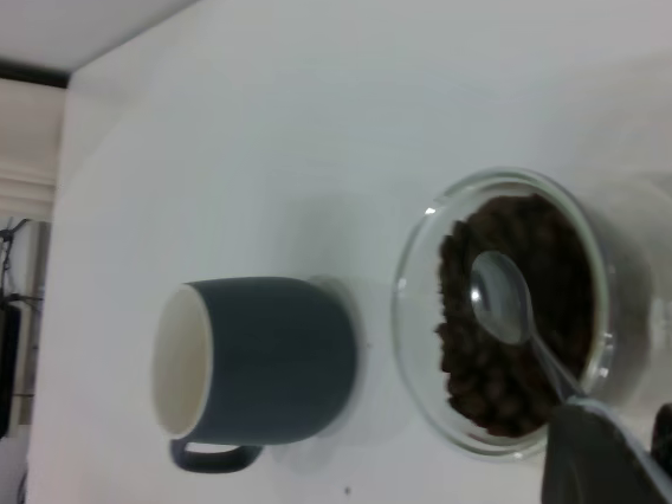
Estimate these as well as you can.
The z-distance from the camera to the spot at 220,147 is 55.8 centimetres.
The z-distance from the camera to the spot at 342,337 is 38.6 centimetres.
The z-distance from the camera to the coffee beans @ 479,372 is 22.7 centimetres.
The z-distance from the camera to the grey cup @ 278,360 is 35.3 centimetres.
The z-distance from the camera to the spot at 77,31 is 76.7 centimetres.
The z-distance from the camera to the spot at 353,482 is 38.5 centimetres.
